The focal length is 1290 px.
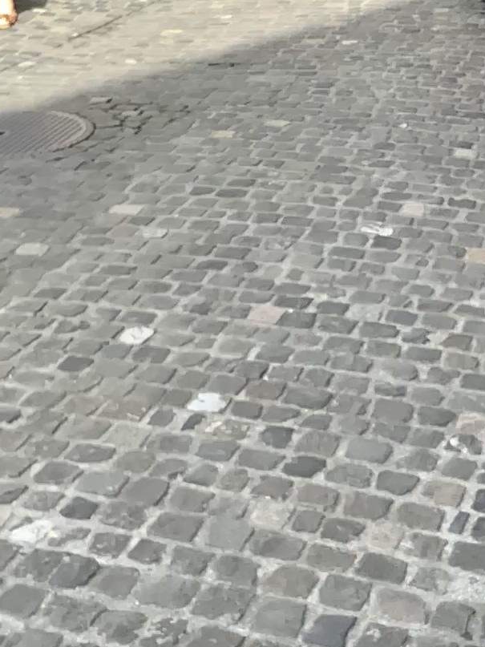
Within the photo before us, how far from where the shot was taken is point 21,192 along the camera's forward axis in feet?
15.0

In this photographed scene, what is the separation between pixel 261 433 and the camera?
298 cm

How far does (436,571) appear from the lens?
248 cm

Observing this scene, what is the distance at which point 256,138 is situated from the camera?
16.3ft

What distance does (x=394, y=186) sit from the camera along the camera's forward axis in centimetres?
447

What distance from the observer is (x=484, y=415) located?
9.99ft

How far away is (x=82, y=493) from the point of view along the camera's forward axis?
2.76 meters

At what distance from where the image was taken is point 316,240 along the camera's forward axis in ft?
13.3

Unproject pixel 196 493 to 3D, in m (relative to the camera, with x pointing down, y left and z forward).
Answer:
(0.36, 0.10, 2.75)

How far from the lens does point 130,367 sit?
3.30 meters
